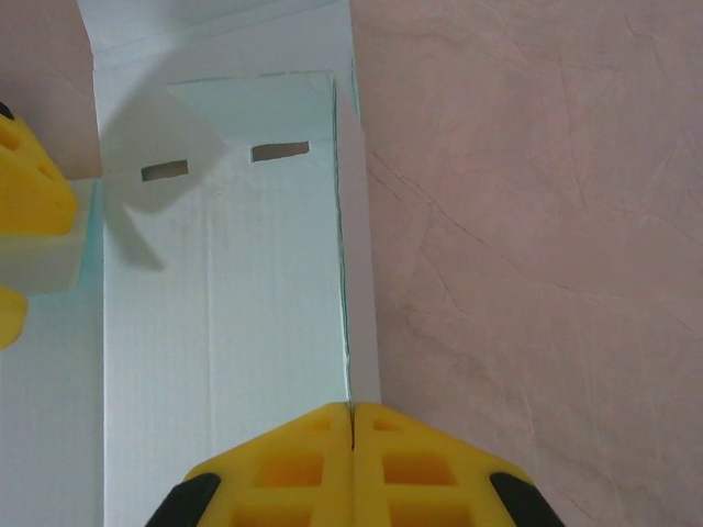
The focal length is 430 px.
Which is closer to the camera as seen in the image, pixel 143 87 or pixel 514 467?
pixel 514 467

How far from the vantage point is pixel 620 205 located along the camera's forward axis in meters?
0.16

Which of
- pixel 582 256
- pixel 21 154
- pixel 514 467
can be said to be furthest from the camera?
pixel 582 256

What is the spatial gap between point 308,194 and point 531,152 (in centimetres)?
8.6

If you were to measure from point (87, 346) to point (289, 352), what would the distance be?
0.242 feet

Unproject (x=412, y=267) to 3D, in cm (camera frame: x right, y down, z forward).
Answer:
(2.4, 0.1, 15.8)

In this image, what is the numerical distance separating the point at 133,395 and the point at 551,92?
192mm

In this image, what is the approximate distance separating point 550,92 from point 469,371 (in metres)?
0.11

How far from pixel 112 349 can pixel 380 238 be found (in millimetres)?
104

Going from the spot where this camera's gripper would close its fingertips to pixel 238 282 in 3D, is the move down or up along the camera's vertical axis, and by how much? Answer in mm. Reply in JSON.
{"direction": "up", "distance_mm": 29}

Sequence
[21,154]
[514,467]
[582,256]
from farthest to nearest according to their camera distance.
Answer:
[582,256] > [21,154] > [514,467]

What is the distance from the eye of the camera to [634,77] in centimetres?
16.6

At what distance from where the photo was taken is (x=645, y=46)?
6.60 inches

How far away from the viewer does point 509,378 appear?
154mm

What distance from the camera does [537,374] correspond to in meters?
0.15

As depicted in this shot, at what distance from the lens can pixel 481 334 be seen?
15.6 centimetres

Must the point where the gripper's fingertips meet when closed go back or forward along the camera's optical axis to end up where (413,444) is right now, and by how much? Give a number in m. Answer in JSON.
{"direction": "back", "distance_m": 0.021}

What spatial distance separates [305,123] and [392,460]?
121mm

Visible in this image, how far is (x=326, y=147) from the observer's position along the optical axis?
15.7cm

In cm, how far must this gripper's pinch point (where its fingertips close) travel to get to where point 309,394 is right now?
5.6

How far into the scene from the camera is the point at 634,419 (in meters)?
0.15

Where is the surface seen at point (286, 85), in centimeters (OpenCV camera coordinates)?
(-2.1, -6.2, 14.8)

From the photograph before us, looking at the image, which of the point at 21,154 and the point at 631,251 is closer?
the point at 21,154

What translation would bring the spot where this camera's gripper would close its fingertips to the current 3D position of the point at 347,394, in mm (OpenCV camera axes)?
(-1, 8, 50)

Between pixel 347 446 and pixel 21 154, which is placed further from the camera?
pixel 21 154

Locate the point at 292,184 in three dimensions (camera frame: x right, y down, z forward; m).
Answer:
(-0.019, -0.029, 0.156)

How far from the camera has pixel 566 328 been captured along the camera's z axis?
0.16 metres
